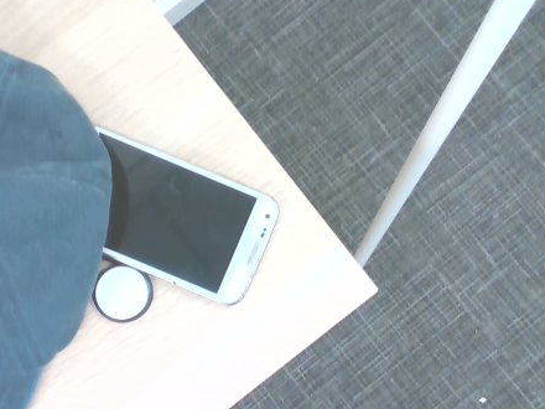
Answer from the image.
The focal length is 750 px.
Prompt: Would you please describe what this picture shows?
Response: A white smartphone lies on a light wooden tabletop beside a small round white disc with a dark rim, partly covered by a blue fabric item, with grey carpet below.

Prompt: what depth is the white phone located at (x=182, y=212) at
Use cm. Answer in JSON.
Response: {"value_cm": 53.5}

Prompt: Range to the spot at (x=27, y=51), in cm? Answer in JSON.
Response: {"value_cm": 55.1}

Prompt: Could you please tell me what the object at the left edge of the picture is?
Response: It is a blue fabric item that looks like a cap.

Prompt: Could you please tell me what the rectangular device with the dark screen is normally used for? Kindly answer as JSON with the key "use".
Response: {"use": "making calls, sending messages and running apps"}

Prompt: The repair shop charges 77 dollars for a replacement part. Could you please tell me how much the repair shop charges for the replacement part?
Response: The replacement part costs 77 dollars.

